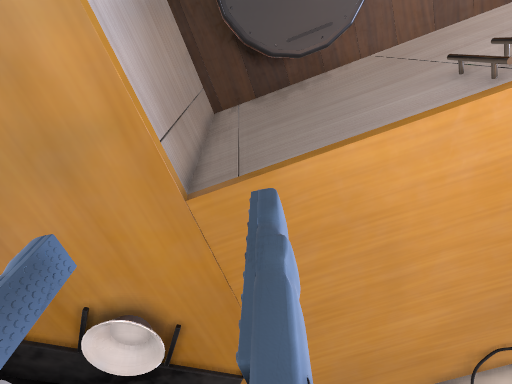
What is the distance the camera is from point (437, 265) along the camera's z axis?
1.904ft

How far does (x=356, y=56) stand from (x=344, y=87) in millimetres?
494

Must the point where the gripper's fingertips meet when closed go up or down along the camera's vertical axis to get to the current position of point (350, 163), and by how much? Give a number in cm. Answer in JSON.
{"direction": "up", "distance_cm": 5.4}

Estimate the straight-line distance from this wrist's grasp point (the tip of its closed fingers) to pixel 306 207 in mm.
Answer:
385

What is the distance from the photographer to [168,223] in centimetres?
51.1

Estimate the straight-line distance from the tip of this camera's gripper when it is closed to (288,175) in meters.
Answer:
0.353

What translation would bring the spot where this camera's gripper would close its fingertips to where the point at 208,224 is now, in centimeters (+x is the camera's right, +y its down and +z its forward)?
(-8.0, 4.6, 38.0)

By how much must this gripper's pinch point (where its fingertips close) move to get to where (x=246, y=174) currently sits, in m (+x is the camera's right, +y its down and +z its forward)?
(-0.015, -0.038, 0.367)

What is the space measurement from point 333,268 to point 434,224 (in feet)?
0.632

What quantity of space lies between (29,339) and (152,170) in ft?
1.515

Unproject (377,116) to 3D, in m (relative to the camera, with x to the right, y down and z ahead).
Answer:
(0.229, -0.142, 0.578)

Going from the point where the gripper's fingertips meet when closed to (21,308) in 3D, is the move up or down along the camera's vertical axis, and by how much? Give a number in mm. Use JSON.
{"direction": "down", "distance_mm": 38}

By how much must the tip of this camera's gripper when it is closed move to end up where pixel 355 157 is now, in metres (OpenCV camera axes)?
(0.155, -0.062, 0.340)

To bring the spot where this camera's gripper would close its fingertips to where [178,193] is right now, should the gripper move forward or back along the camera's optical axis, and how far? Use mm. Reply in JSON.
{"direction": "forward", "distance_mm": 352}

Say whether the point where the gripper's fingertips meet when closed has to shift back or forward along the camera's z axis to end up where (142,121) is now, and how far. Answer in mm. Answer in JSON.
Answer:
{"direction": "forward", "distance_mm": 300}

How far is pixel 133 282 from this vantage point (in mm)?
562

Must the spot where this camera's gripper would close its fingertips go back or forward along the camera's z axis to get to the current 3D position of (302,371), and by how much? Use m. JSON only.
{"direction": "back", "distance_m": 0.073}

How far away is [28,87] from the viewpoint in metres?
0.410

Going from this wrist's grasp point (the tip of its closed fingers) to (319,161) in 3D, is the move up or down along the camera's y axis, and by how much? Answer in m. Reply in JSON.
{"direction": "up", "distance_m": 0.056}

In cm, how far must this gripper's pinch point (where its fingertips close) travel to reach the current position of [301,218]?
39.3
